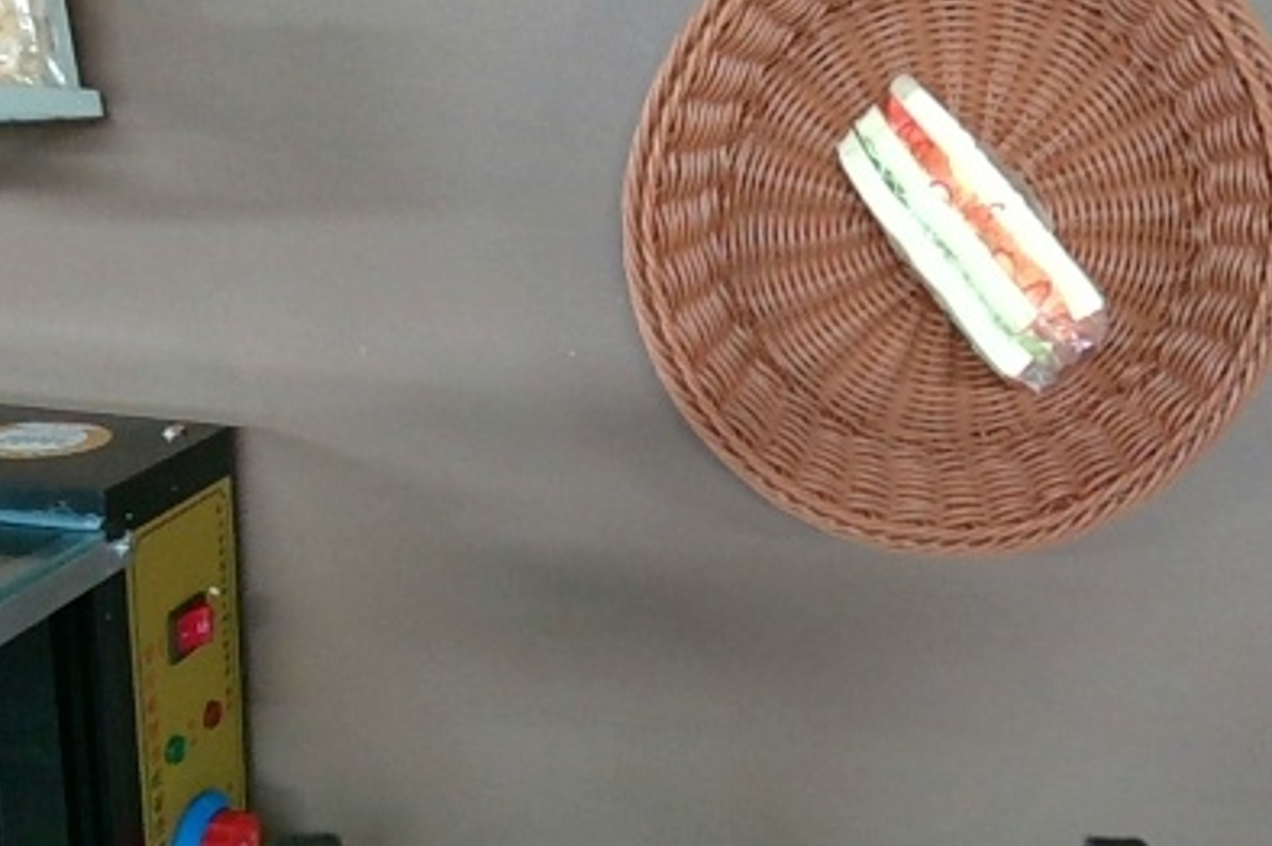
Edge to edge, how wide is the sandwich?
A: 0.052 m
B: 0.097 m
A
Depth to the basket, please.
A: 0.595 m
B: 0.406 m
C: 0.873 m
A
